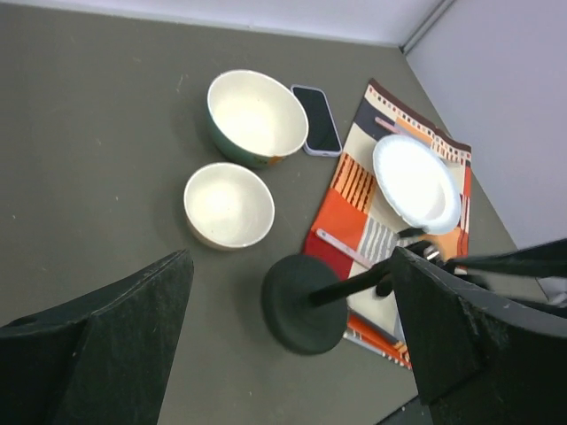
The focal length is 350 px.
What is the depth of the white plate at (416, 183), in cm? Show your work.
True size ~ 21.0 cm
Edges: (382, 138), (451, 230)
Apparent size = sqrt((451 - 382)**2 + (230 - 138)**2) = 115 px
Depth = focal length * true size / apparent size = 350 * 21.0 / 115 = 63.9 cm
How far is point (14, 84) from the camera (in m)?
0.437
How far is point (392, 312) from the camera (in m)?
0.531
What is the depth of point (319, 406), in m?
0.427
